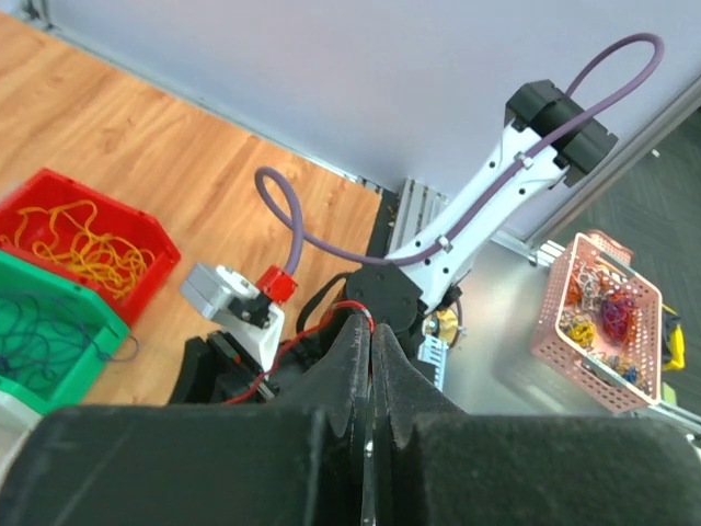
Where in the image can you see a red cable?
[279, 353]

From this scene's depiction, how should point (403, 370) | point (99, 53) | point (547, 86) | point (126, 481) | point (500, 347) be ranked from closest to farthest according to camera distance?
point (126, 481) → point (403, 370) → point (547, 86) → point (500, 347) → point (99, 53)

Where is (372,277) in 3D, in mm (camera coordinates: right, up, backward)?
(17, -11, -351)

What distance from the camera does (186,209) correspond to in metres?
0.711

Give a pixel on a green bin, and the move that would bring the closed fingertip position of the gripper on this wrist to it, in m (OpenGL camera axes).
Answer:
[108, 330], offset (-0.270, -0.054, -0.377)

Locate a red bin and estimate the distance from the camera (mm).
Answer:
(157, 247), 611 mm

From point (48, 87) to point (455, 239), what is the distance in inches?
27.34

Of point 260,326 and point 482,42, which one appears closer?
point 260,326

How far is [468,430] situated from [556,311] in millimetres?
819

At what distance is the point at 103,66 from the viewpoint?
81.2 centimetres

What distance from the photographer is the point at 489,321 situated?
2.662 ft

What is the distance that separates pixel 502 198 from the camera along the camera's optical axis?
15.67 inches

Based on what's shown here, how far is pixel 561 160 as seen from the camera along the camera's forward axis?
38.2cm

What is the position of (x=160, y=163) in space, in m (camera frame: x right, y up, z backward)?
(-0.292, 0.152, -0.741)

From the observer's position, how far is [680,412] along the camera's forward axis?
819 mm

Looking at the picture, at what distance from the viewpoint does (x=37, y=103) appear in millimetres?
718

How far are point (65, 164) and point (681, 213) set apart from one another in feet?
12.535

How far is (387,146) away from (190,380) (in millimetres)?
679

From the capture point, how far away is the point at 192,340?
0.340 metres

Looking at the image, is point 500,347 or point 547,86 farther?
point 500,347
